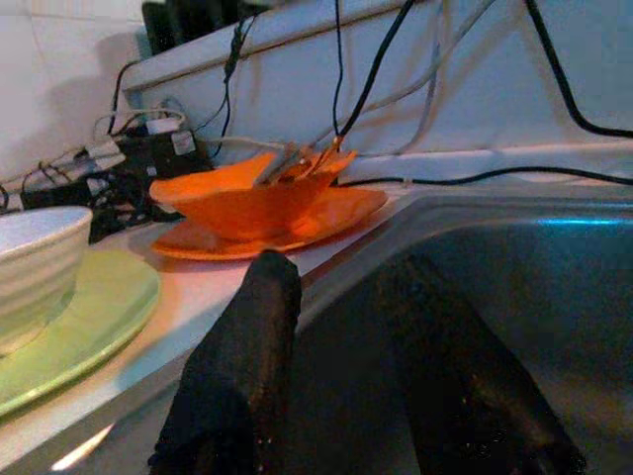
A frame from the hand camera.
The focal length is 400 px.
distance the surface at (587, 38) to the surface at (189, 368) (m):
0.408
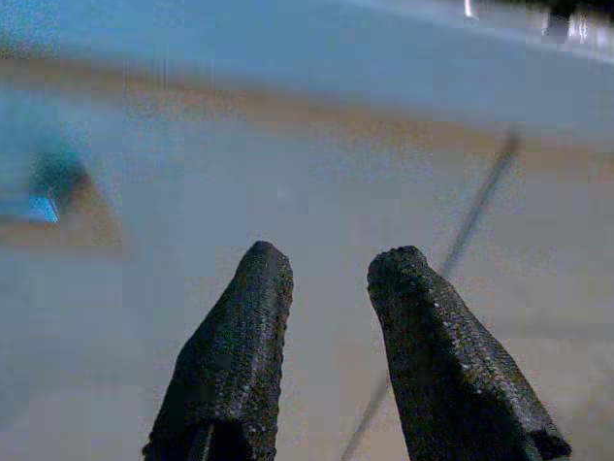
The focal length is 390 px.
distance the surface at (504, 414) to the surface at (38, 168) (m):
0.186
